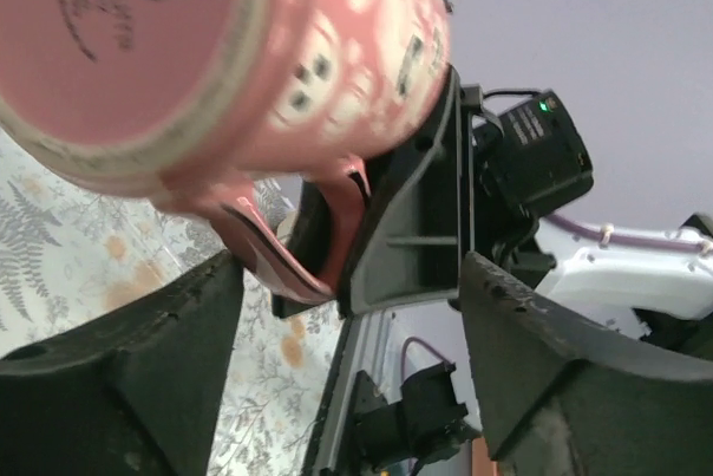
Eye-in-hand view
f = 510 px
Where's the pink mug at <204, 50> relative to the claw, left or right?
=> left
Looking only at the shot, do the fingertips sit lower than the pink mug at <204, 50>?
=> yes
